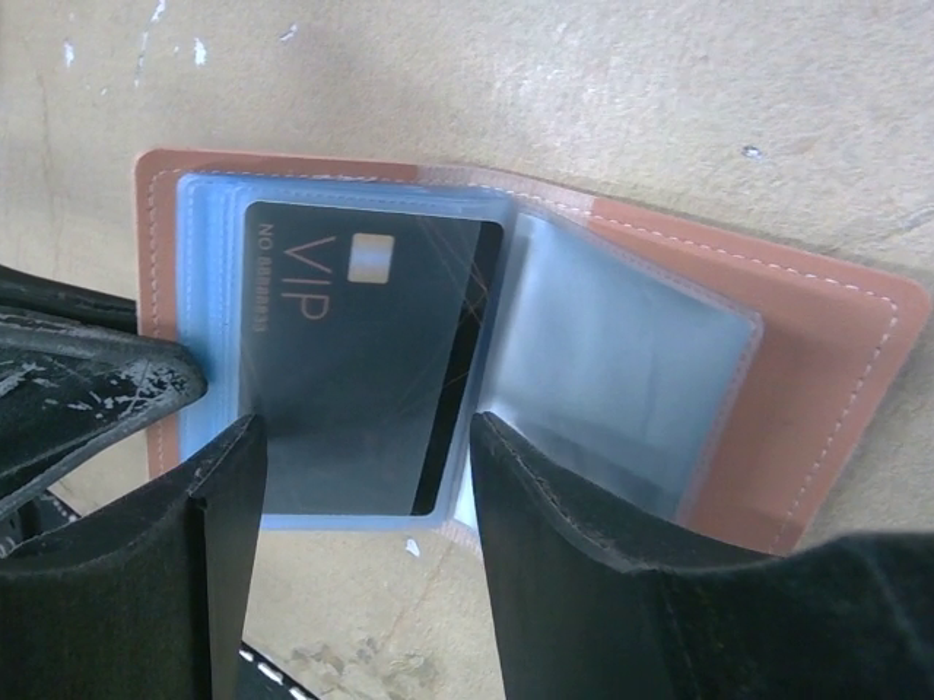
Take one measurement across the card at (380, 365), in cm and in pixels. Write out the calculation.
Physical size ≈ 5.3 cm
Opposite edges: (242, 355), (470, 373)
Size in pixels = √((470 - 242)² + (373 - 355)²) = 229 px
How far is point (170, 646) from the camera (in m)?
0.080
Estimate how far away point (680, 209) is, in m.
0.126
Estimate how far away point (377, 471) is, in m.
0.159
